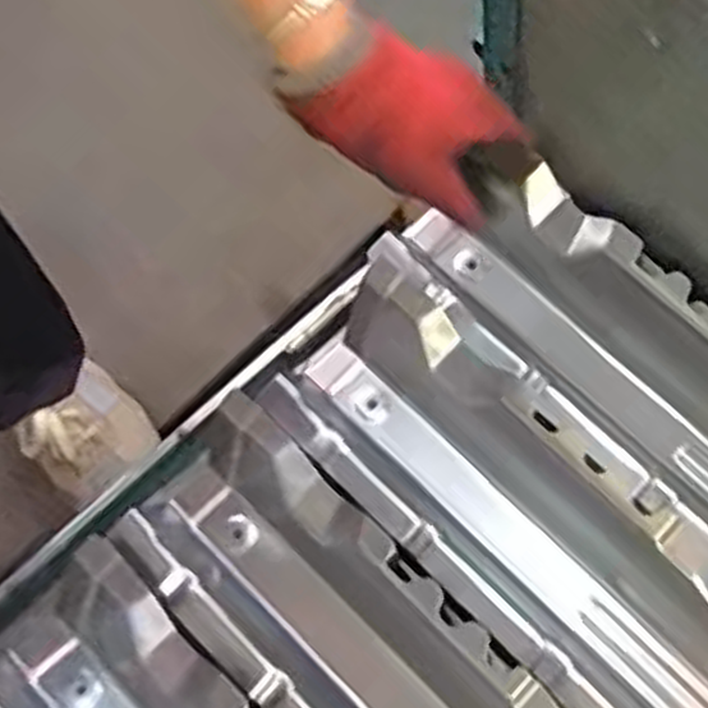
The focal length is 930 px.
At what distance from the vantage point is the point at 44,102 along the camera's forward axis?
46.76 inches

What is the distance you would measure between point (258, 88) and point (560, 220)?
643 millimetres

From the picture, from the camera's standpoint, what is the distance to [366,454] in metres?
0.638

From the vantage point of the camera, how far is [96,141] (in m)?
1.180

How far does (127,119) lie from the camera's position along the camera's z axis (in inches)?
46.92

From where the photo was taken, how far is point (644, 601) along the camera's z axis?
59.5cm

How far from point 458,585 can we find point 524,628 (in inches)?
1.93

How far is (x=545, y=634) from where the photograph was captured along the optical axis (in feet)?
1.881

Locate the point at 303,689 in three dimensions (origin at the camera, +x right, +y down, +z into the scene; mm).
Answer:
(-28, 208, 589)

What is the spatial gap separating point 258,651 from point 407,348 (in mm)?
222

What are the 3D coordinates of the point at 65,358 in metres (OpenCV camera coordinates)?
(-0.252, 0.004, 0.894)

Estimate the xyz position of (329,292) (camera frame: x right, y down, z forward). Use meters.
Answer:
(-0.017, -0.051, 0.780)

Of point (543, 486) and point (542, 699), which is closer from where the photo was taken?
point (542, 699)

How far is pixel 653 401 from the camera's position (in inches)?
25.09

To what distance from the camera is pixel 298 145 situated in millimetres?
1172

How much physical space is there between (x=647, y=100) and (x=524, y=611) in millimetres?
324

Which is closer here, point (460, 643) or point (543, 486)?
point (460, 643)

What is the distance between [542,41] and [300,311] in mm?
317

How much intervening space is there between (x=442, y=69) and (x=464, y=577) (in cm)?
30.8

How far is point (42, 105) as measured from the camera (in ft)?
3.891
